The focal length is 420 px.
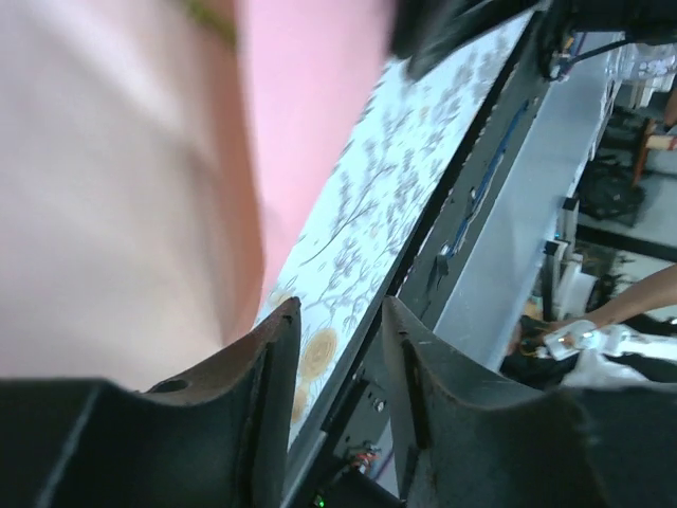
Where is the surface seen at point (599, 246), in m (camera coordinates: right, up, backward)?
(2.426, 0.087, -3.919)

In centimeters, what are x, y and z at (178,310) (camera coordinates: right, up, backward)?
(-7.5, -2.5, -18.7)

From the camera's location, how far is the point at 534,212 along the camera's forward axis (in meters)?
0.685

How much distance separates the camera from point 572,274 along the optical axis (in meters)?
1.065

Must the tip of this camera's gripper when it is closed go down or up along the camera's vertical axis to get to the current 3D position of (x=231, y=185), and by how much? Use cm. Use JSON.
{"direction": "up", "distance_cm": 5.1}

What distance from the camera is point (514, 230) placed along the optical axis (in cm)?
60.9

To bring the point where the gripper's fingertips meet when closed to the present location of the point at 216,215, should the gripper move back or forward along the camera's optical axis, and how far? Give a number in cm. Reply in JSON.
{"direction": "forward", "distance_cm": 3.9}

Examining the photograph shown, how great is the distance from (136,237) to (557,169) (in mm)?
752

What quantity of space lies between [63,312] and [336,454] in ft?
0.845

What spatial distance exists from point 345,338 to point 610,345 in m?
0.720

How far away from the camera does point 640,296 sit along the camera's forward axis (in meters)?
0.858

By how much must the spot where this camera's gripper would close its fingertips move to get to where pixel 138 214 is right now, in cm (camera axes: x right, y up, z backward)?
(-7.7, 3.5, -0.9)

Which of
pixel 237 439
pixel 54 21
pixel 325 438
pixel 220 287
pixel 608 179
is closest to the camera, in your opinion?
pixel 237 439

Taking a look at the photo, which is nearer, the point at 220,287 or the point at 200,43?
the point at 200,43

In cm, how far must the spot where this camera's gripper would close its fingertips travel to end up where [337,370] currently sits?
18.7

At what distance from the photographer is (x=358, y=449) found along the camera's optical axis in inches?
14.54

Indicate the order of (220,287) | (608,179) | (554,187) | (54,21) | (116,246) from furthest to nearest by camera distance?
(608,179), (554,187), (220,287), (116,246), (54,21)

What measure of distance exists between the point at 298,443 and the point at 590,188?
13.155ft

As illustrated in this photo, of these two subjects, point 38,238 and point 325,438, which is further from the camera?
point 325,438

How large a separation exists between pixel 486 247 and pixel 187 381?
1.608 feet

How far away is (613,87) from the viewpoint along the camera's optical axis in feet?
3.216

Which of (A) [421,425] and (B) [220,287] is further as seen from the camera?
(B) [220,287]

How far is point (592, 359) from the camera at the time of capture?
1078mm

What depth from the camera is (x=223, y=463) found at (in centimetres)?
6.2

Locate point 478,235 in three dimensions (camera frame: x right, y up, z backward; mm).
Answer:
(156, 23, -482)

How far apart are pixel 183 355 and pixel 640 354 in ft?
3.036

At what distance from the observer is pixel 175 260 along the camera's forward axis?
178 millimetres
